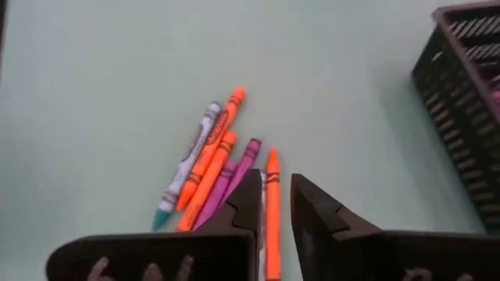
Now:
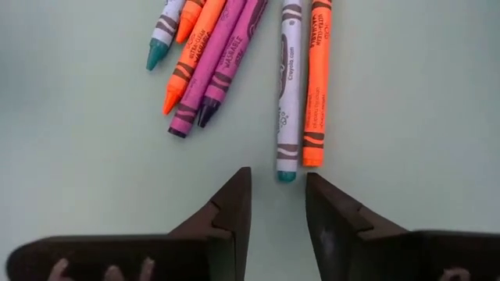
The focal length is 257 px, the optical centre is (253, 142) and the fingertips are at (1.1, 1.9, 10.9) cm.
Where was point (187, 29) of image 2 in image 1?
[186, 200]
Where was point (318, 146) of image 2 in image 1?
out of view
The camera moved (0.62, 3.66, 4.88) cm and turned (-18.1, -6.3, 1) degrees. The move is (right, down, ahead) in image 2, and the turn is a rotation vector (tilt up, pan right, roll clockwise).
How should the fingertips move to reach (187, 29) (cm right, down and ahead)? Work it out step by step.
Match in image 1: (186, 200)
Lens distortion: small
With the camera's turn undone = (186, 200) rotated by (18.1, 6.3, -1) degrees = (217, 118)
Disparity in y = 118 − 29 = 89 px
Pixels from centre = 118 − 142 = -24 px
Depth = (focal length × move down − pixels from centre × move ahead) ÷ disparity = (257 × 3.66 − (-24) × 4.88) ÷ 89 = (940.62 − (-117.12)) ÷ 89 = 1057.74 ÷ 89 = 11.9 cm
Right of the camera = (x − centre x) × depth ÷ focal length = (187 − 253) × 11.9 ÷ 257 = -3.1 cm
Down from the camera = (y − centre y) × depth ÷ focal length = (29 − 142) × 11.9 ÷ 257 = -5.2 cm
Offset = (right, down, depth) − fingertips = (-3.1, -5.2, 11.9) − (1.1, 1.9, 10.9) = (-4.2, -7.1, 1.0) cm
Between the fingers? no
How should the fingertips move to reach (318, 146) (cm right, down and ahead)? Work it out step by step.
Match in image 1: out of view, so can't triangulate
Depth ≈ 10.6 cm
Right of the camera = (x − centre x) × depth ÷ focal length = (318 − 253) × 10.6 ÷ 257 = 2.7 cm
Down from the camera = (y − centre y) × depth ÷ focal length = (146 − 142) × 10.6 ÷ 257 = 0.2 cm
Offset = (right, down, depth) − fingertips = (2.7, 0.2, 10.6) − (1.1, 1.9, 10.9) = (1.6, -1.7, -0.3) cm
Between the fingers? maybe
